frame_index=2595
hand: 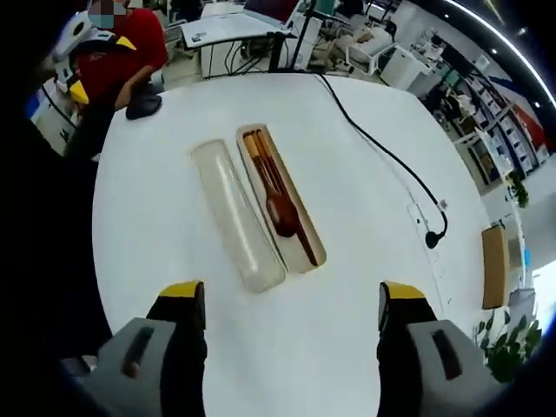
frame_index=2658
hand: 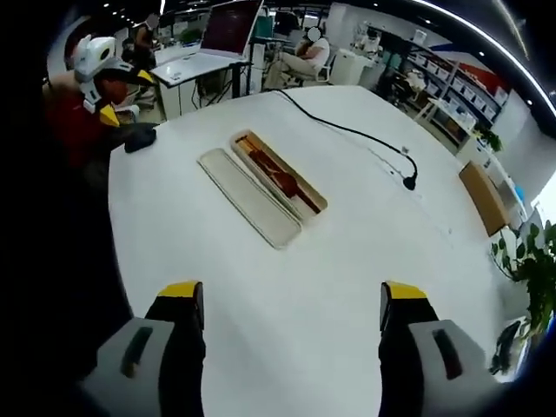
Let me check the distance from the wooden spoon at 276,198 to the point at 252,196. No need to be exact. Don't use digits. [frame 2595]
four centimetres

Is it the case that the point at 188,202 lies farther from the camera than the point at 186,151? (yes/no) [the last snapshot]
no

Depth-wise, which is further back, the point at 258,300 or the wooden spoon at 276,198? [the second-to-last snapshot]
the wooden spoon at 276,198

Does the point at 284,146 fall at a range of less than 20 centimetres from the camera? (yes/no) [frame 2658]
no

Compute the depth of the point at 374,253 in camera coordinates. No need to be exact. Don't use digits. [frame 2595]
twenty-six centimetres

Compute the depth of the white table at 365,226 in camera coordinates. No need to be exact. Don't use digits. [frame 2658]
thirty centimetres

